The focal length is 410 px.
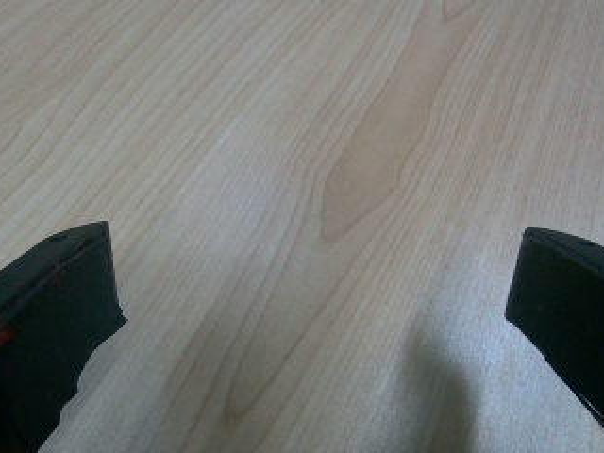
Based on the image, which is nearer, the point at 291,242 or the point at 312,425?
the point at 312,425

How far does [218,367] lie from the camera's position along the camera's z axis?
11.1 centimetres

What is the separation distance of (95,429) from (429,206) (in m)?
0.119

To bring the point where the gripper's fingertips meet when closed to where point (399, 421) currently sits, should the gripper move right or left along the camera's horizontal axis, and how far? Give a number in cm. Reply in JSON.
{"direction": "right", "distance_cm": 2.3}

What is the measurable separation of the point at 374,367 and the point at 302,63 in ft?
0.417

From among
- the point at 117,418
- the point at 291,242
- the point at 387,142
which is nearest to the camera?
the point at 117,418

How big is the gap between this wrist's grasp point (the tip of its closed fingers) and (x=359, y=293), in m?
0.022

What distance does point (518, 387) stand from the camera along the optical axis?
0.110 m

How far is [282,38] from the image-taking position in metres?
0.185

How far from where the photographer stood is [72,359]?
66mm

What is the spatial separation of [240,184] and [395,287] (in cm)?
6.2

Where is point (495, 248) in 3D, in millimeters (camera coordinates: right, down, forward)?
(60, 7, 131)

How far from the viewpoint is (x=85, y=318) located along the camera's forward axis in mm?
68

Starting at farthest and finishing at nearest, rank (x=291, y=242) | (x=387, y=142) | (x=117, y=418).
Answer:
(x=387, y=142) > (x=291, y=242) > (x=117, y=418)

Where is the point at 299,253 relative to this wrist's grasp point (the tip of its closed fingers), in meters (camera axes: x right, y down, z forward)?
(-0.003, 0.001, 0.016)

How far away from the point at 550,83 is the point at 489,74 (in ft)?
0.076

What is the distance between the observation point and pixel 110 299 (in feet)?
0.247

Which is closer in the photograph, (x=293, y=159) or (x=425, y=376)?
(x=425, y=376)

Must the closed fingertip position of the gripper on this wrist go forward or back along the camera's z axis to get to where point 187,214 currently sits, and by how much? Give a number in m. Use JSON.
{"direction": "forward", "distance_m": 0.022}

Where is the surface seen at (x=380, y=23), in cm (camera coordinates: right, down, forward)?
(3.6, -9.3, 19.0)

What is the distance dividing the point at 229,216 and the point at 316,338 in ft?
0.162

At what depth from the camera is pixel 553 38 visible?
184mm

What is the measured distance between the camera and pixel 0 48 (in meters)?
0.182

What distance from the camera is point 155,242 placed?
0.131 metres

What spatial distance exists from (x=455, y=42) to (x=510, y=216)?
0.089 m

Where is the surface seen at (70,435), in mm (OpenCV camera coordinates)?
(-60, 54, 102)
